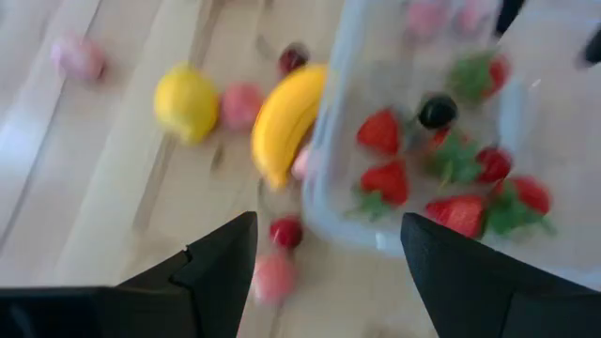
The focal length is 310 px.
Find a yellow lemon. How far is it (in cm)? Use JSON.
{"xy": [186, 98], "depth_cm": 20.4}
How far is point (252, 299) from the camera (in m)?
0.21
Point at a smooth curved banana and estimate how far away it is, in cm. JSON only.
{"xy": [286, 116], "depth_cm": 20.5}
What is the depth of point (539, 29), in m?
0.24
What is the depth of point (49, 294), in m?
0.04
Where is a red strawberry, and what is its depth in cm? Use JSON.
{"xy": [457, 210], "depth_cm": 18.5}
